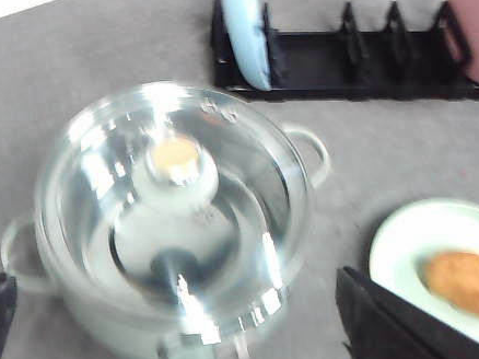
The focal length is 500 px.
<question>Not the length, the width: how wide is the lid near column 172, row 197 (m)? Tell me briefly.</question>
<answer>0.232 m, roughly.</answer>
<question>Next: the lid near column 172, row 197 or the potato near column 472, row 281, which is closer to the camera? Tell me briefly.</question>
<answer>The lid, I think.</answer>
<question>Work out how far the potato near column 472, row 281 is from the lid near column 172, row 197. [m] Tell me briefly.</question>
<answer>Roughly 0.321 m.</answer>
